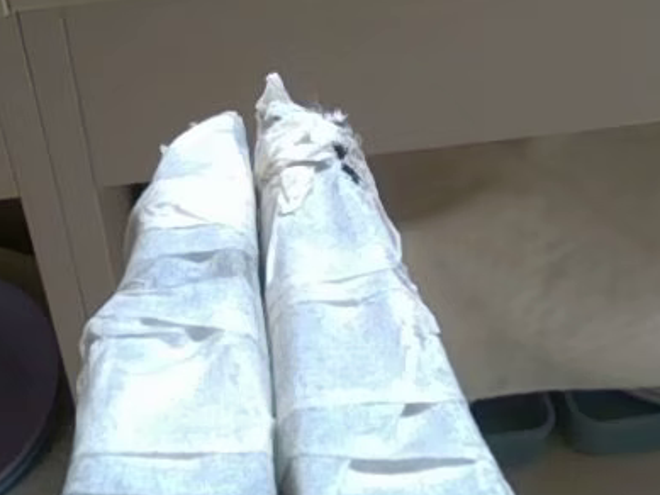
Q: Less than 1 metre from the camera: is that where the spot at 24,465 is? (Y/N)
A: Y
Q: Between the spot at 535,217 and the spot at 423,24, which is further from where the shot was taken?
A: spot at 535,217
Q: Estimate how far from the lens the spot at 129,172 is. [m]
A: 0.397
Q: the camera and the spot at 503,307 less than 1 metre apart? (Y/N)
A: Y
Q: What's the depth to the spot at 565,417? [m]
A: 0.760
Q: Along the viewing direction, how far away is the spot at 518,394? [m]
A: 0.742
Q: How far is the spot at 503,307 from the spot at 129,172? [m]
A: 0.302
